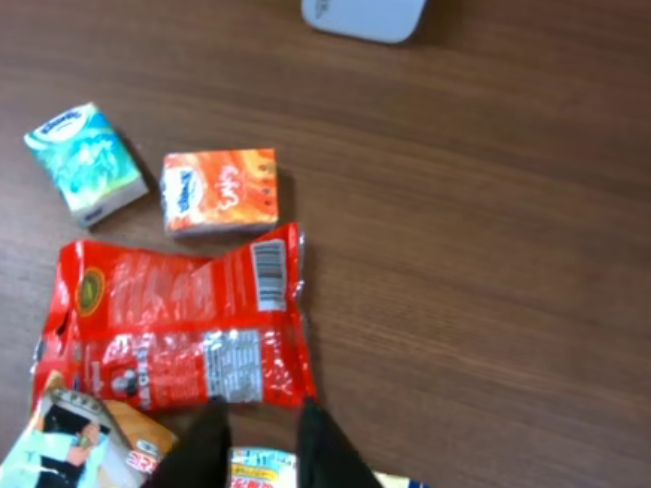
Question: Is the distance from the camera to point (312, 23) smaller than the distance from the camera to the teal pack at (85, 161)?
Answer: no

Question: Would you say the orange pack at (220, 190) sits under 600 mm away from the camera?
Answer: yes

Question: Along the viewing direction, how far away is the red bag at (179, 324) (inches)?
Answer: Its depth is about 10.6 in.

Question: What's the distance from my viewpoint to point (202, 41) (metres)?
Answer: 0.380 m, roughly.

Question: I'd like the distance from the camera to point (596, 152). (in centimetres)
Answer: 37.9 cm, roughly.

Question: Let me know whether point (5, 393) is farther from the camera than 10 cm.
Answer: yes

